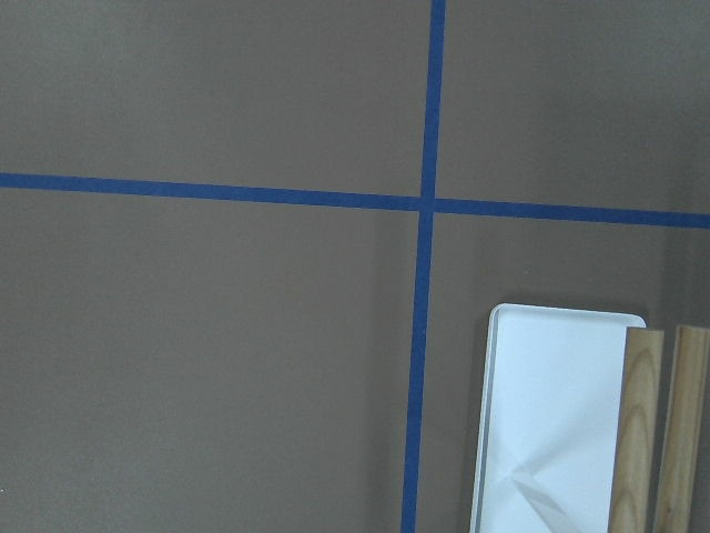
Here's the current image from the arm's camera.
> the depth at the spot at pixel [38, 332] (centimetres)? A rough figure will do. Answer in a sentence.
The estimated depth of the spot at pixel [38, 332] from the camera is 36 cm.
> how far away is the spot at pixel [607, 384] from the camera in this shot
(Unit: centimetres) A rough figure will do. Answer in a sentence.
From the lens, the spot at pixel [607, 384] is about 36 cm away.
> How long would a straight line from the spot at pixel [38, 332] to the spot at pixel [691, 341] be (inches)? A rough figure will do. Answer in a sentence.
A straight line from the spot at pixel [38, 332] to the spot at pixel [691, 341] would be 16 in long.
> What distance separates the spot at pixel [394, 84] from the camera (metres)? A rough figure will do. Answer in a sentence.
Looking through the camera, the spot at pixel [394, 84] is about 0.36 m away.
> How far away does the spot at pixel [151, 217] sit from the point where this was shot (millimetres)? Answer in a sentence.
The camera sees the spot at pixel [151, 217] at a depth of 361 mm.
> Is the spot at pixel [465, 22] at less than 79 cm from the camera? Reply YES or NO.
YES.
